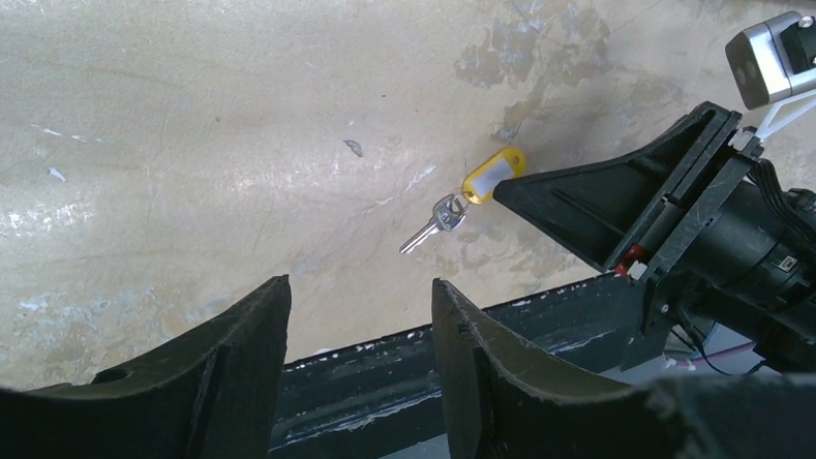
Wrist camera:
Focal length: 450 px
Looking at the thin metal key, you'd find the gripper off to the left in this shot.
In camera directions, the yellow key tag @ (504, 166) must be moved to the thin metal key @ (449, 210) by 39 mm left, 30 mm down and 4 mm back.
